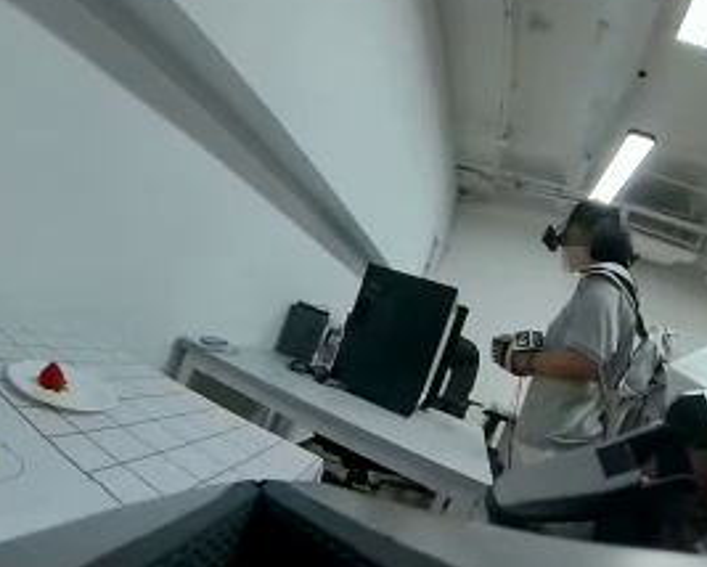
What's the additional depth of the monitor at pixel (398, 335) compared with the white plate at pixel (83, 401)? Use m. 0.99 meters
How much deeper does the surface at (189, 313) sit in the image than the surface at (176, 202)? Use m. 0.18 meters
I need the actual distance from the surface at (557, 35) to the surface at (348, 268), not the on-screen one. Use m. 2.23 meters
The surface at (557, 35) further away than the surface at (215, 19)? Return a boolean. true
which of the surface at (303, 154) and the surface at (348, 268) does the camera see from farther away the surface at (348, 268)
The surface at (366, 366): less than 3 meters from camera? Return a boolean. true
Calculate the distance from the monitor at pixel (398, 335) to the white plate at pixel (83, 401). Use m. 1.11 meters
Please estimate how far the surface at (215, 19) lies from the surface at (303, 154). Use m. 0.59 meters
